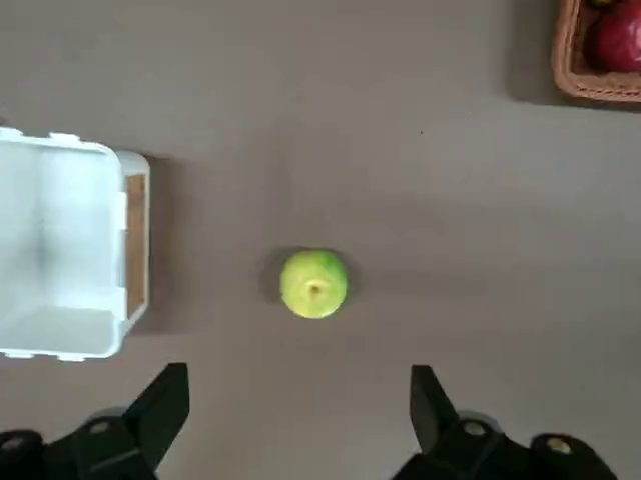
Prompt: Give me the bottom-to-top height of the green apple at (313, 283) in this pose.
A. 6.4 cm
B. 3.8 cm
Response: A. 6.4 cm

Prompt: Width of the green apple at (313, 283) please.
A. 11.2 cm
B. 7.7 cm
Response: B. 7.7 cm

